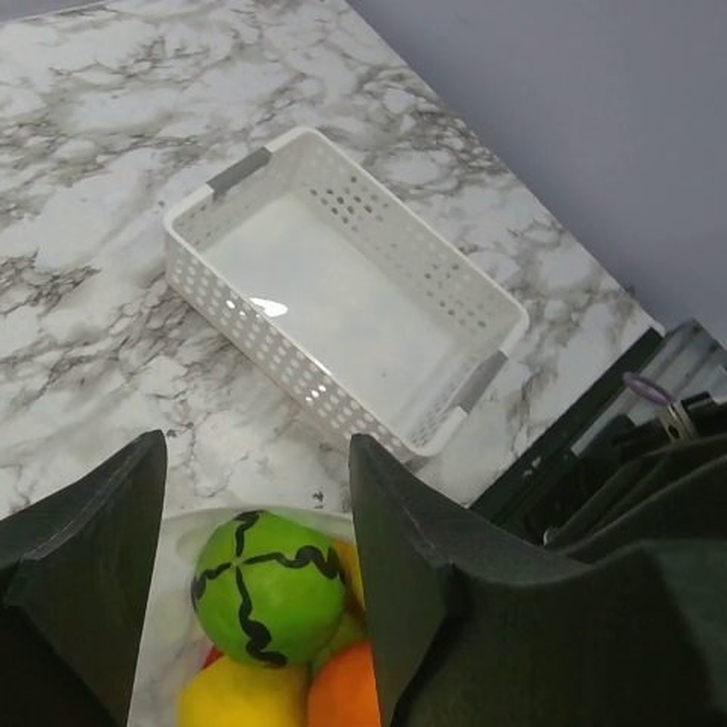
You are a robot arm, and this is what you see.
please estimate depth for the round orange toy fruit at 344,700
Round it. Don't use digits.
Twenty-seven centimetres.
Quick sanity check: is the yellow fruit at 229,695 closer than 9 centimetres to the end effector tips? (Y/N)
N.
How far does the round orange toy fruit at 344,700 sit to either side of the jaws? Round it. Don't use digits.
Right by three centimetres.
